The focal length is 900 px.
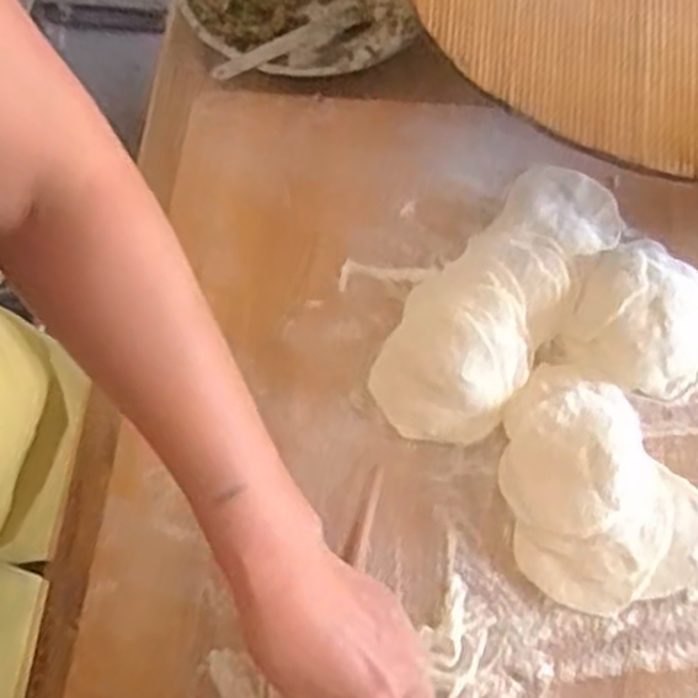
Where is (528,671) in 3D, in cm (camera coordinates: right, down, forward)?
(10.8, 19.4, 54.3)

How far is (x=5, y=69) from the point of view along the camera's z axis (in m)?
0.327

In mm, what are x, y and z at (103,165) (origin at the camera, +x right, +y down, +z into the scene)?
(-106, -80, 394)

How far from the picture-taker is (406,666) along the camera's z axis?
1.588 ft

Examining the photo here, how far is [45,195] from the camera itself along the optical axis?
15.05 inches

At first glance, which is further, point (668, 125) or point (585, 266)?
point (585, 266)

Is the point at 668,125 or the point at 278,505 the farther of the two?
the point at 668,125

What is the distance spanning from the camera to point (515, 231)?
63.0 cm

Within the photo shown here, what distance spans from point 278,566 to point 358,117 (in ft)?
1.223

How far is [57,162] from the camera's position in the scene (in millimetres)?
377

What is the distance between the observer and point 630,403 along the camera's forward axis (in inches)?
23.15

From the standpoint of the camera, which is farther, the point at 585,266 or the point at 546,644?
the point at 585,266

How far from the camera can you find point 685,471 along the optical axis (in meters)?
0.574

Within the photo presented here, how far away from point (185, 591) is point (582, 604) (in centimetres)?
24.7

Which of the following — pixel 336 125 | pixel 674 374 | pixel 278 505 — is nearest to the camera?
pixel 278 505

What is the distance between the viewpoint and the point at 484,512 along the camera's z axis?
578 millimetres

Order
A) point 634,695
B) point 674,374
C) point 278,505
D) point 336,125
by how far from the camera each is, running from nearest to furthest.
1. point 278,505
2. point 634,695
3. point 674,374
4. point 336,125

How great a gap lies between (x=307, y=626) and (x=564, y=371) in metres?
0.254

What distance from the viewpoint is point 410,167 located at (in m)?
0.669

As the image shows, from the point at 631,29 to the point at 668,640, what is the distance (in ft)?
1.264

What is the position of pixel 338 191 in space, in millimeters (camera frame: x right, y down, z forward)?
(-8, -116, 662)

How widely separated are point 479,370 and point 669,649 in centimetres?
20.4

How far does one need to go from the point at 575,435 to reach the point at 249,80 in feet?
1.199
